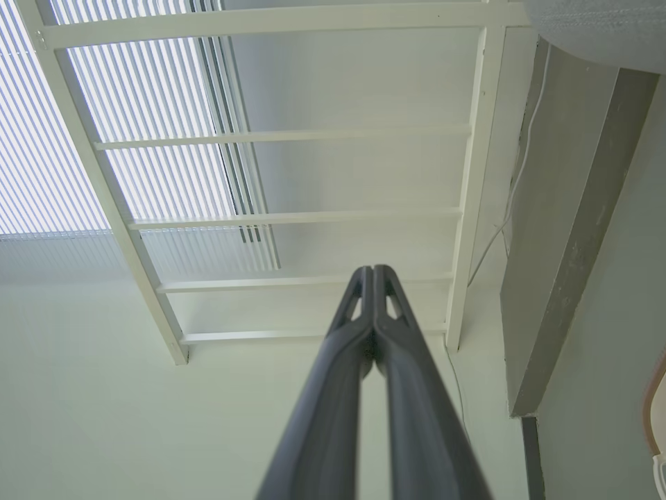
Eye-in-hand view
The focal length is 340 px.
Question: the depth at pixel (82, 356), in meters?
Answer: 1.130 meters

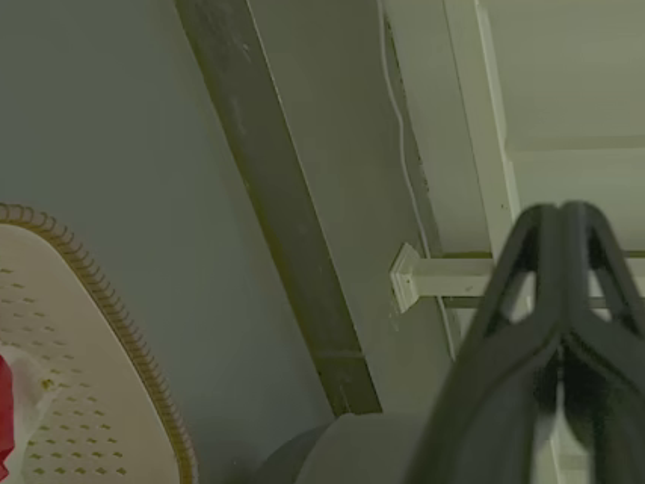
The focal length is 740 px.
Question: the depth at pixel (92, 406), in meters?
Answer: 0.557 meters

